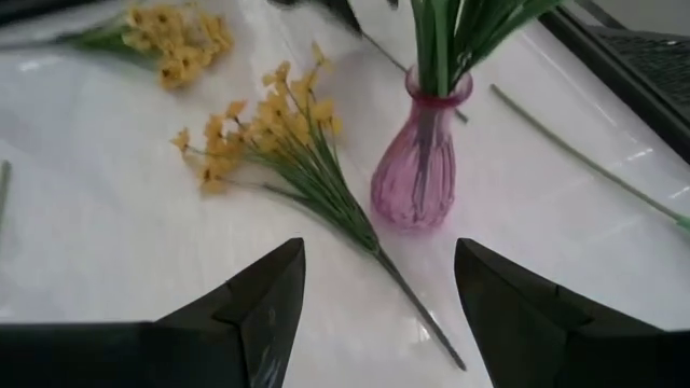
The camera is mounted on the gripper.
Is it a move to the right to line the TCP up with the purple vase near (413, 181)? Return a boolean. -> True
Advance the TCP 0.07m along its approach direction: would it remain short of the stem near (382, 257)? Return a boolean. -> True
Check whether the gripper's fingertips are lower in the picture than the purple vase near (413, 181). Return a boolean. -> True.
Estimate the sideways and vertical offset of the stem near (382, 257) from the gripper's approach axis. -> Aligning the claw with the stem near (382, 257) in the tool frame takes 0.6in right and 3.5in down.
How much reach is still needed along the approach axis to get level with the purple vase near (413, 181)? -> The along-axis distance from the fingertips to the purple vase near (413, 181) works out to 5.1in.
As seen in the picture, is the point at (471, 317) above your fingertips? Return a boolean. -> False.
